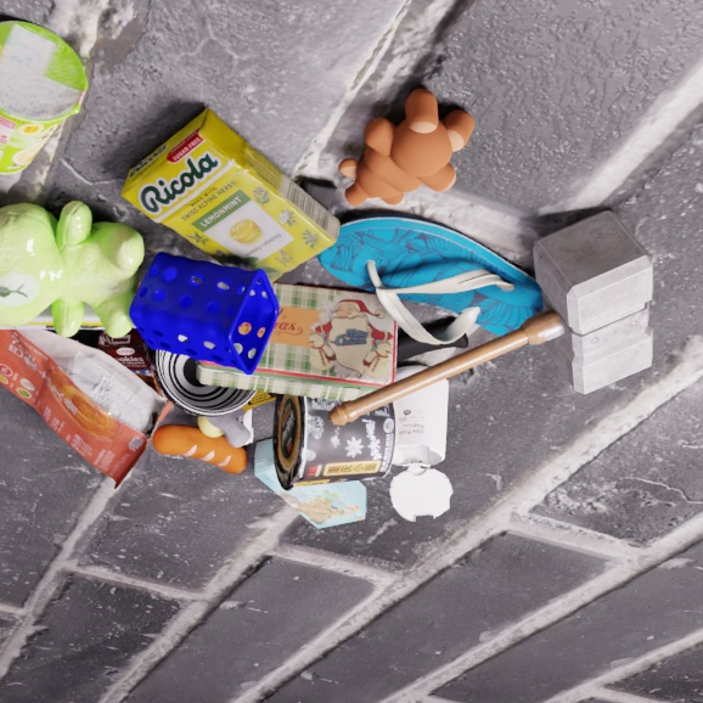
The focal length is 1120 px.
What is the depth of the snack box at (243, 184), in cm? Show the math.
Edges: (158, 146), (299, 265)
Real size ≈ 17.2 cm
Apparent size = sqrt((299 - 158)^2 + (265 - 146)^2) = 185 px
Depth = focal length * real size / apparent size = 1120 * 17.2 / 185 = 104.1 cm
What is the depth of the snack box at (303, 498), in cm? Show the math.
Edges: (252, 463), (365, 517)
Real size ≈ 16.5 cm
Apparent size = sqrt((365 - 252)^2 + (517 - 463)^2) = 125 px
Depth = focal length * real size / apparent size = 1120 * 16.5 / 125 = 147.8 cm
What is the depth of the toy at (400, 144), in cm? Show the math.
Edges: (338, 169), (455, 169)
Real size ≈ 10.2 cm
Apparent size = 455 - 338 = 117 px
Depth = focal length * real size / apparent size = 1120 * 10.2 / 117 = 97.6 cm
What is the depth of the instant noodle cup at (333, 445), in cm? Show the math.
Edges: (271, 439), (395, 439)
Real size ≈ 13.6 cm
Apparent size = 395 - 271 = 124 px
Depth = focal length * real size / apparent size = 1120 * 13.6 / 124 = 122.8 cm
